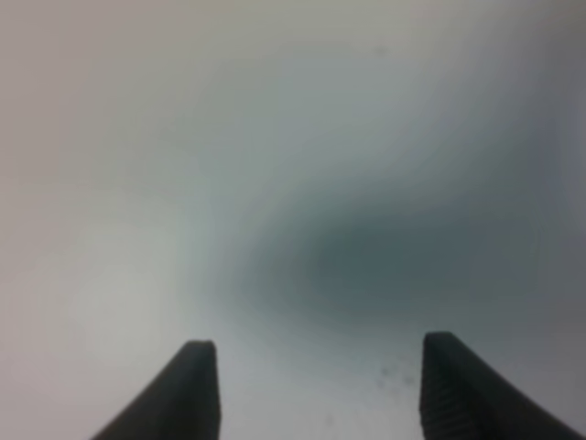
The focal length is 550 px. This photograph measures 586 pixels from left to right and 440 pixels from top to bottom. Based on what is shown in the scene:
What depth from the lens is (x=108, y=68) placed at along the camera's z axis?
20.3 centimetres

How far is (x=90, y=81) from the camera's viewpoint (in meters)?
0.20

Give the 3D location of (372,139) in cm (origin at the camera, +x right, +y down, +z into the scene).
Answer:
(3.0, -3.1, 20.3)

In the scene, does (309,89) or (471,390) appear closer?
(471,390)

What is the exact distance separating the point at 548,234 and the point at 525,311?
30 millimetres

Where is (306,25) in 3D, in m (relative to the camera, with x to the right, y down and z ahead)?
(0.005, -0.072, 0.200)

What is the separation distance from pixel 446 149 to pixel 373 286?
0.06m

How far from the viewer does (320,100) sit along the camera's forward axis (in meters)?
0.20

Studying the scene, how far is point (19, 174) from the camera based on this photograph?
0.680 feet

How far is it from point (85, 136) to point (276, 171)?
0.235ft

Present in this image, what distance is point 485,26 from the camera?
199mm

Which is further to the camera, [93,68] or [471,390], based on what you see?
[93,68]

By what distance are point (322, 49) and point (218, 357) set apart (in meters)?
0.12

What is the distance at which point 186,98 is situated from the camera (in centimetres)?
20.4

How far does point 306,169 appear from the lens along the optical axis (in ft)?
0.67

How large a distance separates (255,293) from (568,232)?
4.65 inches

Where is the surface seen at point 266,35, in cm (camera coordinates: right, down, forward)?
(-0.9, -6.8, 20.1)

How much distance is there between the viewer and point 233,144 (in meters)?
0.20

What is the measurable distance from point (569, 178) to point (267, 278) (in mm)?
117

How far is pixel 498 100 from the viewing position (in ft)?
0.66

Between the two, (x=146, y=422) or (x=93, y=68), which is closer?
(x=146, y=422)
